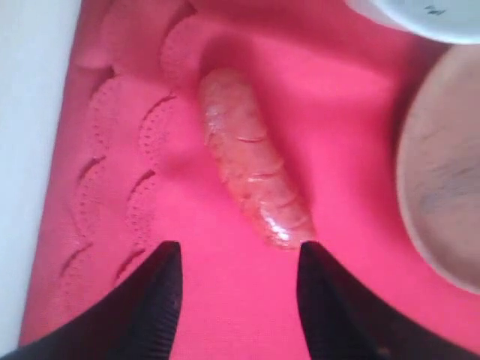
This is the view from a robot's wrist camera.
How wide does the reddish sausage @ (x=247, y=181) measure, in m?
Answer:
0.028 m
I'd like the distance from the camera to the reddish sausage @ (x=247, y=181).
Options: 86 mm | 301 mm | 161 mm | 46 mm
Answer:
161 mm
